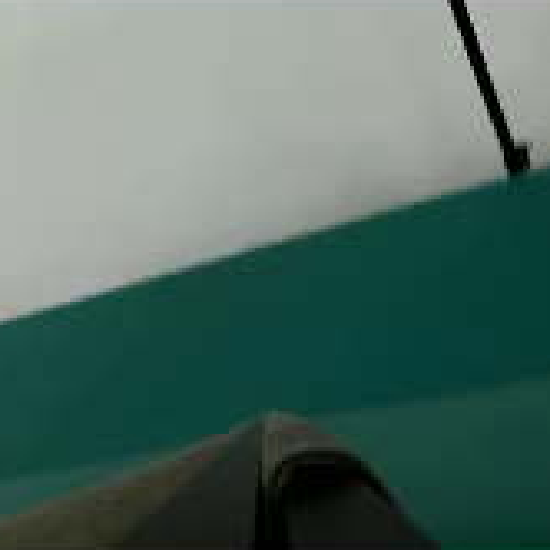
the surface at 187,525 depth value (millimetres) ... 111
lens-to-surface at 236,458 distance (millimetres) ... 139
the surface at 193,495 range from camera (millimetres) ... 122
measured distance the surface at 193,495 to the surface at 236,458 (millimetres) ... 18
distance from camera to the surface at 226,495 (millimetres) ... 122
